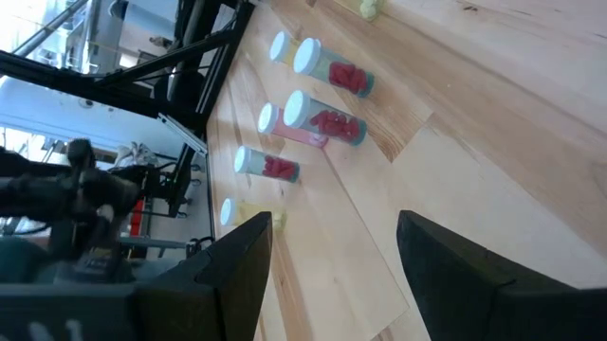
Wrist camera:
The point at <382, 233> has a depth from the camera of 20.5 cm.
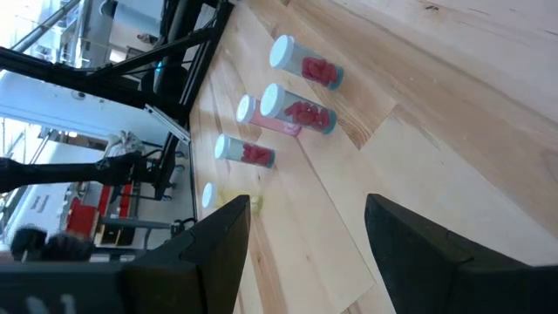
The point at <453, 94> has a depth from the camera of 15.4 cm.
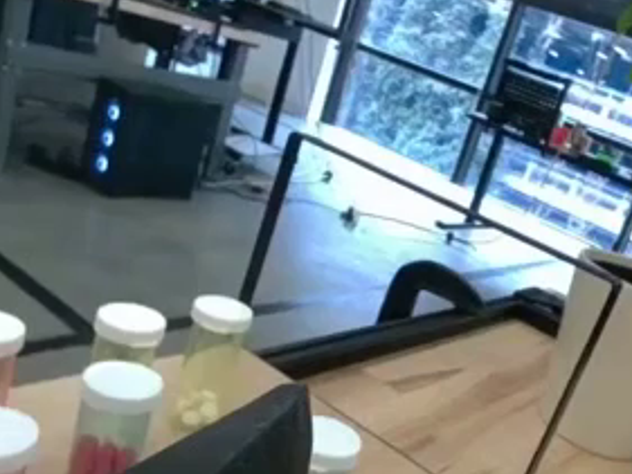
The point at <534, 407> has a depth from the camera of 59.2 cm.
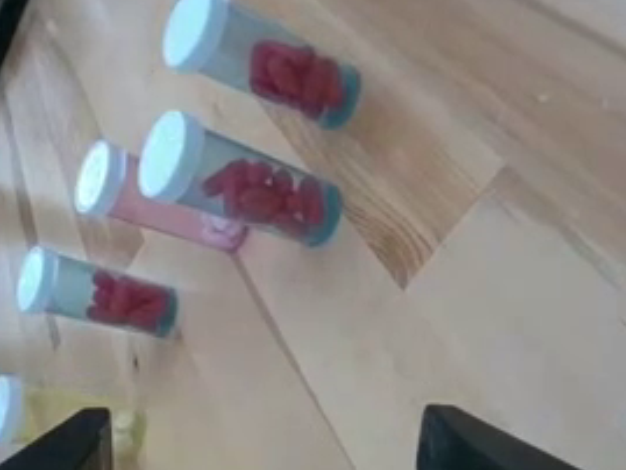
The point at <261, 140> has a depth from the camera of 28.9 cm.
